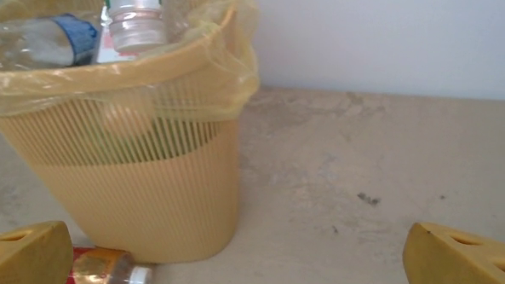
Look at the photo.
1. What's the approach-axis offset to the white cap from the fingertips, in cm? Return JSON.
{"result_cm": 19.0}
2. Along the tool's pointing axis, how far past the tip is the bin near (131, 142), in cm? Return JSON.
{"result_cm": 17.8}
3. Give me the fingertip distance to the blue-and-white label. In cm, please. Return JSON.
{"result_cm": 31.1}
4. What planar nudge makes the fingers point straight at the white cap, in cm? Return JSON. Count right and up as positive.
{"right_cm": -11.1, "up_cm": -26.1}
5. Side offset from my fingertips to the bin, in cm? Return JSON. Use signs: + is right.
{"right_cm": -9.2}
